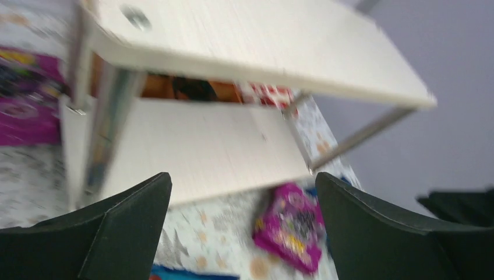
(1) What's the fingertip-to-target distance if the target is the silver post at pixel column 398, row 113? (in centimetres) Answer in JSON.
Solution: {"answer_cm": 40.0}
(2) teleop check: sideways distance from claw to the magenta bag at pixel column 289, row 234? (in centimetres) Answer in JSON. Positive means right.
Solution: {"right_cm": 7.9}
